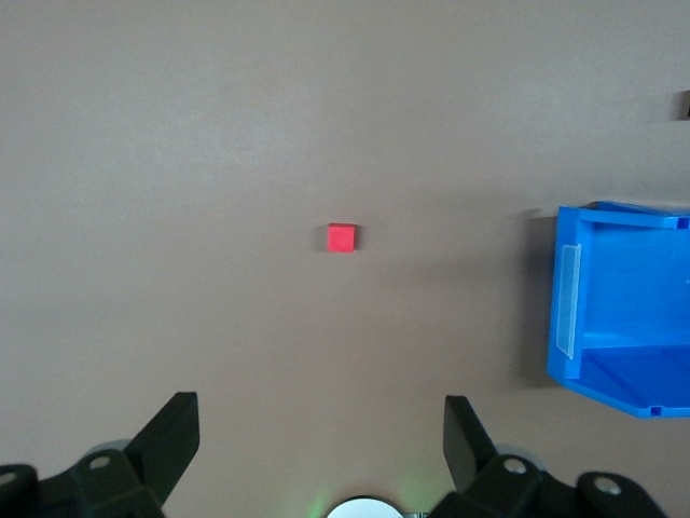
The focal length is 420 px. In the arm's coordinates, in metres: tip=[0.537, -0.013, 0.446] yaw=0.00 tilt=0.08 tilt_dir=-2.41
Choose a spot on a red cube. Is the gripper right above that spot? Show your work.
Red cube: at (341, 232)
Going straight down, the gripper lands at: (360, 263)
Error right in the image ≈ -0.024 m
Error up in the image ≈ 0.046 m
Image right, in the arm's axes = (cos(yaw), sin(yaw)) = (cos(0.00), sin(0.00)) = (1.000, 0.000)
Image up, in the arm's axes = (-sin(yaw), cos(yaw)) = (0.000, 1.000)
Move = error right × image right + error up × image up = -0.024 × (1.000, 0.000) + 0.046 × (0.000, 1.000) = (-0.024, 0.046) m
Goal = tip + move = (0.537, -0.013) + (-0.024, 0.046) = (0.513, 0.033) m
Distance to move = √((-0.024)² + 0.046²) = 0.052 m
Lined up (within 0.02 m)? 0.052 ≥ 0.02, so no
